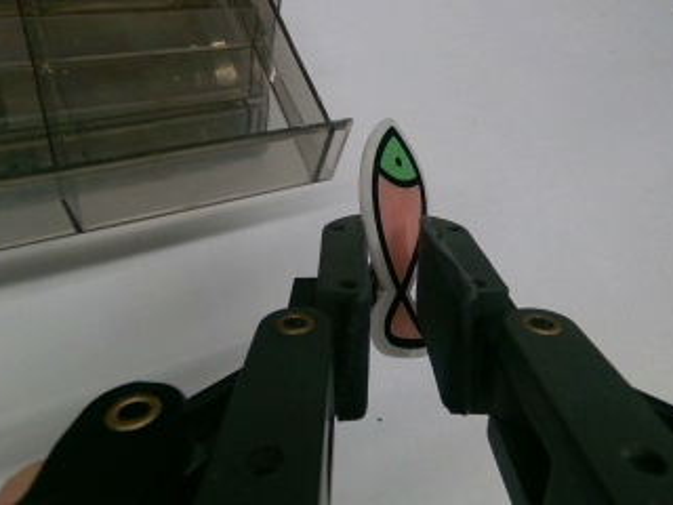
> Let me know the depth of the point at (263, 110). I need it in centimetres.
Somewhere near 22.4 centimetres.
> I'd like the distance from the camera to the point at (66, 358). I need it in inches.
Roughly 6.8 inches from the viewpoint.
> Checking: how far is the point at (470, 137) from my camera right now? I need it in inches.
It's roughly 10.7 inches from the lens.
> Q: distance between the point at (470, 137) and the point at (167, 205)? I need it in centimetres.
I'd say 19.8 centimetres.
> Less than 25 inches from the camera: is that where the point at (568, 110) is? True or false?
True.
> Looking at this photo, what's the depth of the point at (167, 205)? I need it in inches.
Close to 5.3 inches.
